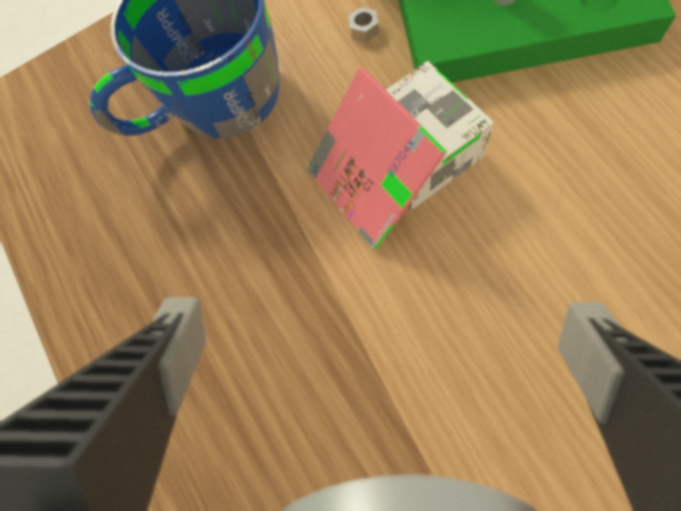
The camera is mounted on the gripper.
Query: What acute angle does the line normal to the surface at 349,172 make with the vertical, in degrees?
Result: Approx. 49°
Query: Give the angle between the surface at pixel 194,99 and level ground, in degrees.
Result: Approx. 87°
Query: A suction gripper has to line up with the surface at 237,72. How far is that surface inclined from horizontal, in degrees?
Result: Approx. 88°
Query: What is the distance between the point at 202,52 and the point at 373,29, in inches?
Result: Approx. 4.8 in
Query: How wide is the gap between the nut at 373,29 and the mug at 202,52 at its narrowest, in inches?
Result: Approx. 2.2 in
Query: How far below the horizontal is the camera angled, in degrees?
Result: Approx. 68°
